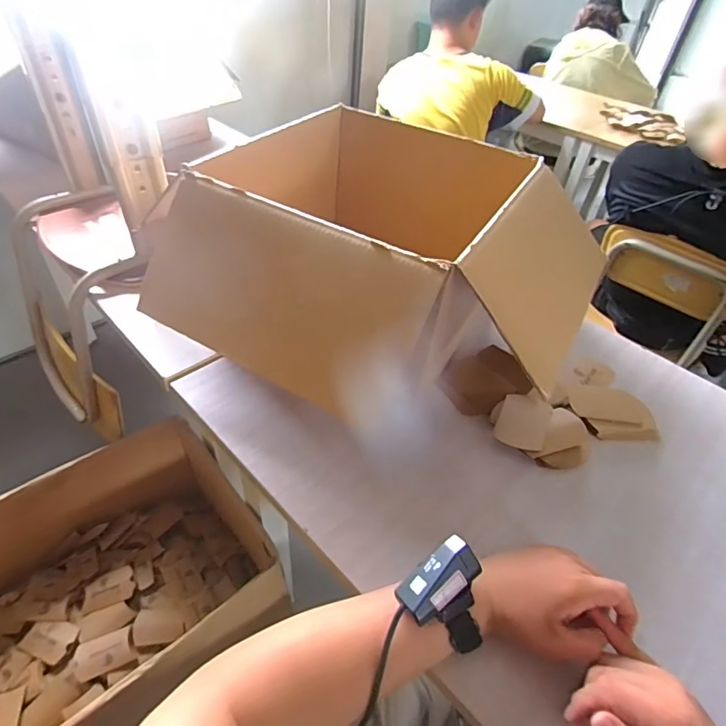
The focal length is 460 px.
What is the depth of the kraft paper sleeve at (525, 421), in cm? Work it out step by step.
Edge pixels: (490, 417), (551, 417)
True size: about 7.8 cm
Apparent size = 551 - 490 = 61 px
Distance from the camera = focal length * true size / apparent size = 460 * 7.8 / 61 = 58.8 cm
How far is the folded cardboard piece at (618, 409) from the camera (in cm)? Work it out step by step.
Edge pixels: (573, 412), (652, 416)
True size: about 10.8 cm
Apparent size = sqrt((652 - 573)^2 + (416 - 412)^2) = 79 px
Distance from the camera = focal length * true size / apparent size = 460 * 10.8 / 79 = 62.9 cm
